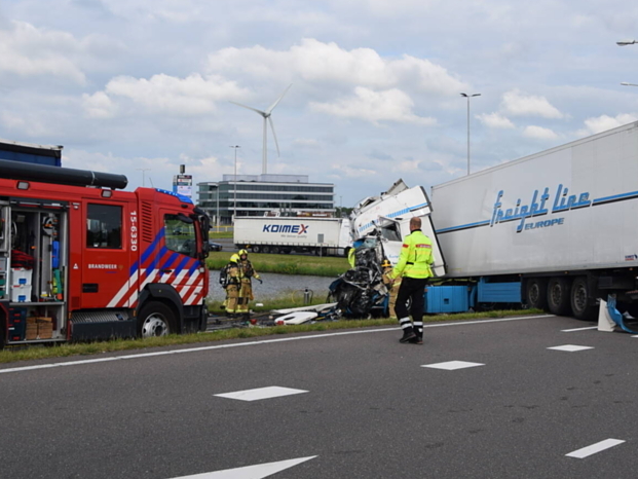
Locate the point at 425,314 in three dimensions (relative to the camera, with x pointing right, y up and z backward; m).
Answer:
(2.55, -1.77, -22.21)

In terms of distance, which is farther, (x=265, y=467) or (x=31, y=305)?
(x=31, y=305)

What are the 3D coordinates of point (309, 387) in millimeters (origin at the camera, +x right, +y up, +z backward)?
(-87, -1446, -9242)

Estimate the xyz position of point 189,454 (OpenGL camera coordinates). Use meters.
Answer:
(-0.87, -1.44, -6.38)

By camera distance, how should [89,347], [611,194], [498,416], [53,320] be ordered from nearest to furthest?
[498,416]
[89,347]
[53,320]
[611,194]

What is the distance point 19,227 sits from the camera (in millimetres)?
13528

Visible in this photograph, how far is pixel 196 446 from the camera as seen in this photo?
21.7 feet

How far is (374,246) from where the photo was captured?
2322 centimetres

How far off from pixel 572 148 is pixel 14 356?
1206 centimetres

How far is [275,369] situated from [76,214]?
208 inches

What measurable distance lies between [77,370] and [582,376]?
5.48m

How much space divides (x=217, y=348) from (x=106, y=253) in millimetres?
3351

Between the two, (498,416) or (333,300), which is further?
(333,300)

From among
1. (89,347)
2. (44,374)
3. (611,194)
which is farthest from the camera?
(611,194)

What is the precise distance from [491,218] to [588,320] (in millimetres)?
5156

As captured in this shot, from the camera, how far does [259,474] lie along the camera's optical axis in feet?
19.3

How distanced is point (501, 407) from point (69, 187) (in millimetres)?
8191

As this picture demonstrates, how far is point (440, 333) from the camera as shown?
1508 cm

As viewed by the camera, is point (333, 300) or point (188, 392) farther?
point (333, 300)

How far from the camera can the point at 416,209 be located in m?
24.4

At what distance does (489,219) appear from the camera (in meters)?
23.1

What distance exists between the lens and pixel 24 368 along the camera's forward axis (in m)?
10.2

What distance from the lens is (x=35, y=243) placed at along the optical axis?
13726 millimetres
